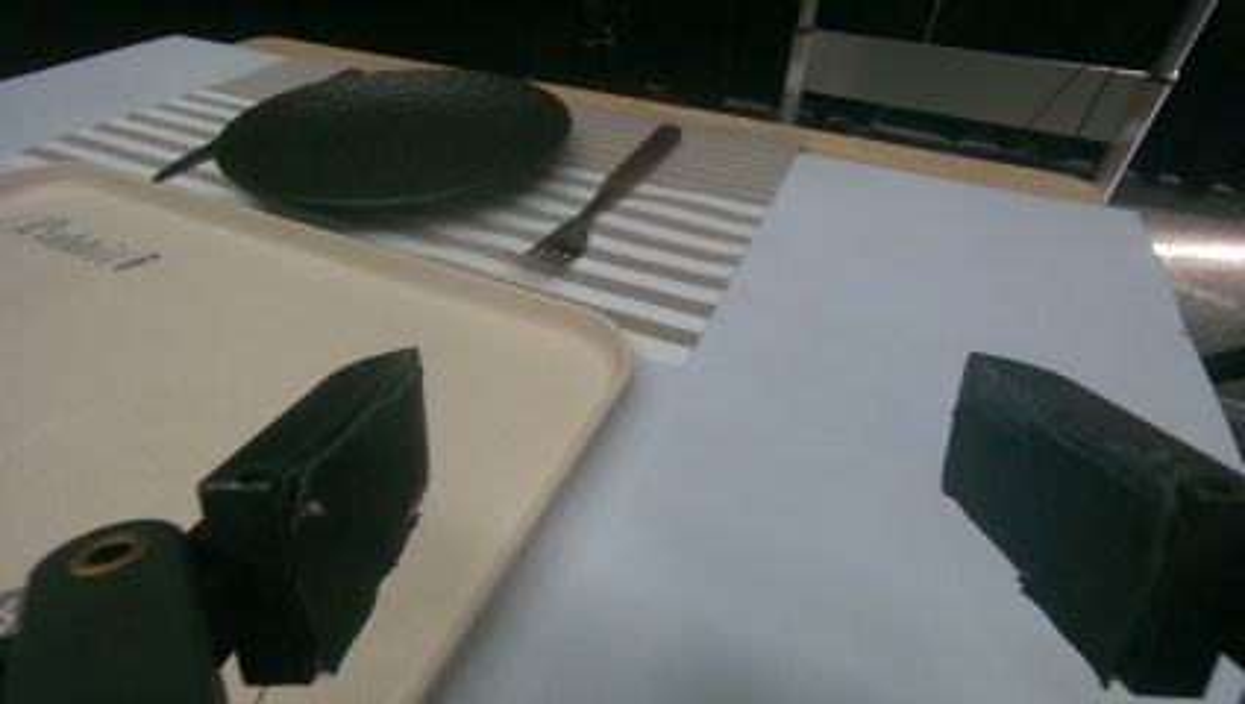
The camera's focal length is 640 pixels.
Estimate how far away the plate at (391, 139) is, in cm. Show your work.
Physical size: about 20.3 cm
Edges: (221, 137), (565, 137)
Size in the image = 565 - 221 = 344 px
Distance = focal length * physical size / size in the image = 640 * 20.3 / 344 = 37.8 cm
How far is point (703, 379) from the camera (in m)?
0.257
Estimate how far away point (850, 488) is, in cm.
21.7
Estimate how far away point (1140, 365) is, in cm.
26.8
